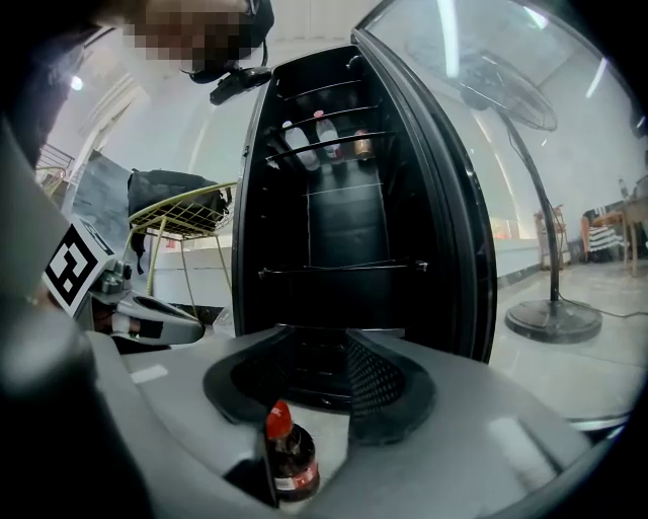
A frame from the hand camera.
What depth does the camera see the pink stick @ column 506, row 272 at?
No pink stick in view, so I can't say.
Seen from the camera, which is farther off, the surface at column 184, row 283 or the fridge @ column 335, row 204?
the surface at column 184, row 283
